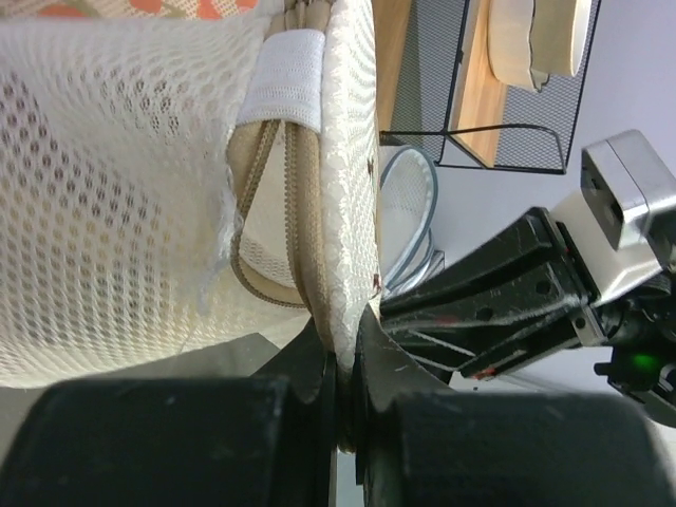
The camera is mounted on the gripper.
Relative to the camera, pixel (x=540, y=350) sits at a depth of 23.2 cm.
The distance from the camera to pixel (x=492, y=274) exceeds that to pixel (x=334, y=342) by 12.9 cm.
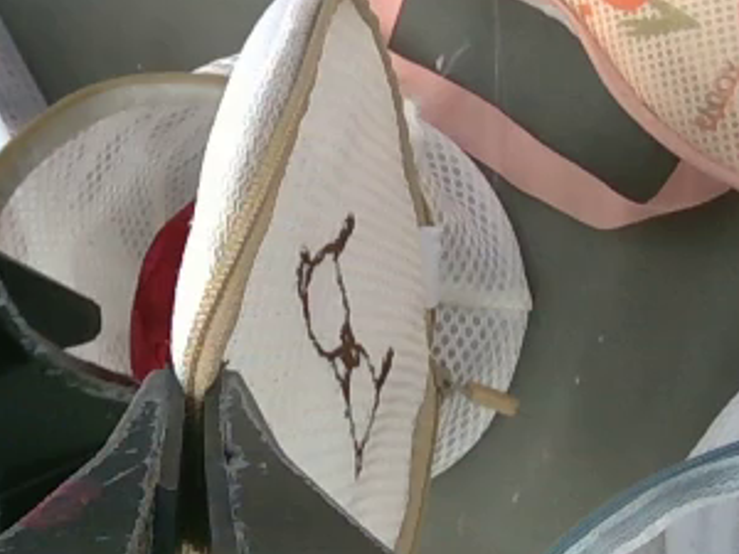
Relative to the camera, pixel (x=585, y=498) sits at a depth of 34.8 cm.
The distance from the camera to pixel (x=121, y=38) exceeds that to pixel (x=129, y=284) by 13.1 cm.
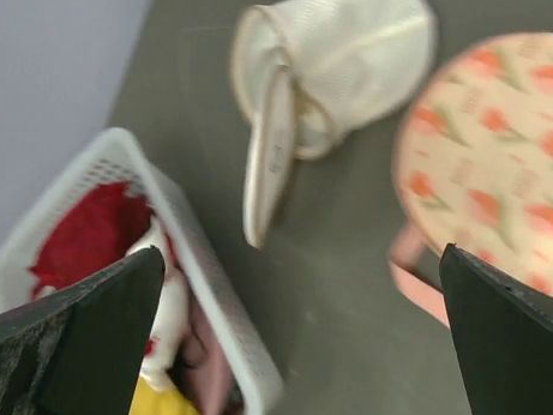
Relative to the camera, pixel (x=294, y=358) sits at a depth of 45.6 cm.
